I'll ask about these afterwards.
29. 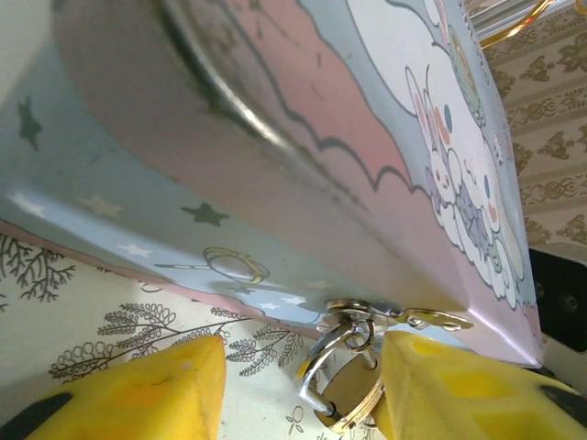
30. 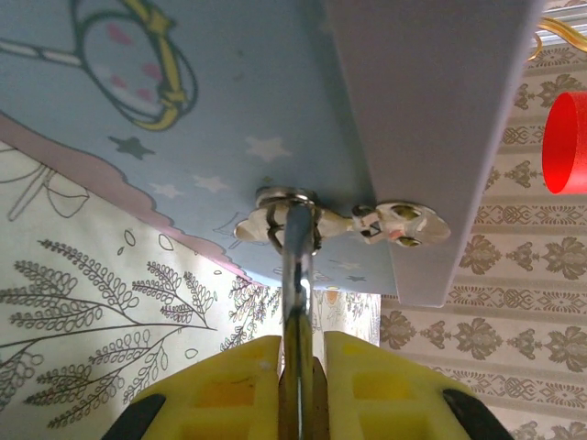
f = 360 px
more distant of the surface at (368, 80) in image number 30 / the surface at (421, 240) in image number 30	the surface at (421, 240) in image number 30
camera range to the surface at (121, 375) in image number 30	8.5 centimetres
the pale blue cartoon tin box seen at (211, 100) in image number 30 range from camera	4.9 centimetres
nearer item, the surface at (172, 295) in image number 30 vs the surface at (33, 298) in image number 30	the surface at (33, 298) in image number 30
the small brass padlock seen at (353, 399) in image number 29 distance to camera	13.5 centimetres
